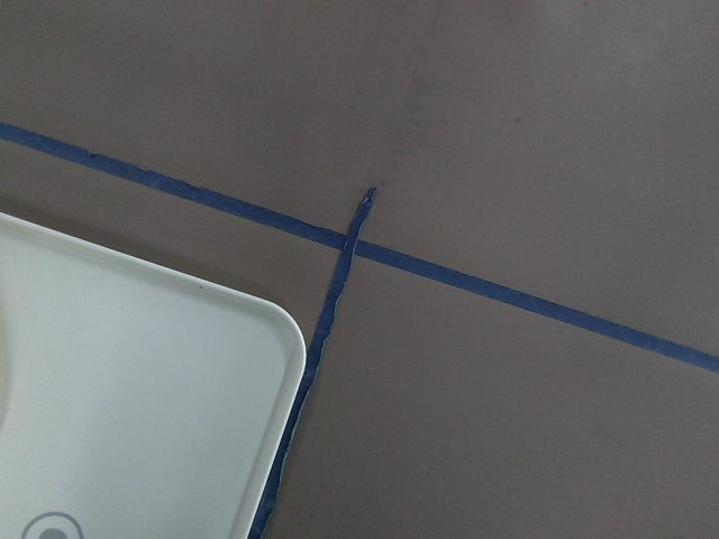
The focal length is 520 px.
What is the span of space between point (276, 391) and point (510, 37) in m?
0.271

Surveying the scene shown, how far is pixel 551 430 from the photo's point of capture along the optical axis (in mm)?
332

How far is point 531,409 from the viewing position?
1.089 ft

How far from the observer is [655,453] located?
1.105ft

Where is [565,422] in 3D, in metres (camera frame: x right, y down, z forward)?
(0.131, 0.096, 0.333)

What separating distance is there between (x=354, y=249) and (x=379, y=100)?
0.317 ft

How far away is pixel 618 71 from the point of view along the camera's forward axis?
0.345 metres

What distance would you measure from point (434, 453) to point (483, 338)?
3.07 inches

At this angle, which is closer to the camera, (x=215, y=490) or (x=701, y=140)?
(x=215, y=490)

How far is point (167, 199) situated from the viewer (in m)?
0.319

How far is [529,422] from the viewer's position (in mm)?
332

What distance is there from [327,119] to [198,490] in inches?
9.42

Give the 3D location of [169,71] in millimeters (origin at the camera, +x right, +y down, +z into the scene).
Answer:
(-118, -125, 323)

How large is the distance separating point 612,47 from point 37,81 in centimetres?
36.6

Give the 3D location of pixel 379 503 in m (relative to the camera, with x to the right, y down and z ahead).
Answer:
(0.012, 0.142, 0.322)

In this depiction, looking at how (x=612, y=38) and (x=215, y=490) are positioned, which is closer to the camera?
(x=215, y=490)

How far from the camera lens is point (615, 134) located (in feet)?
1.127

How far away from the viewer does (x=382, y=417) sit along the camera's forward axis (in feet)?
1.064

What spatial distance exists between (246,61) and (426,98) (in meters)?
0.115

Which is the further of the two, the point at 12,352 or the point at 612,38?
the point at 612,38

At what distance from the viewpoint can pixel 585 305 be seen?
33.7cm
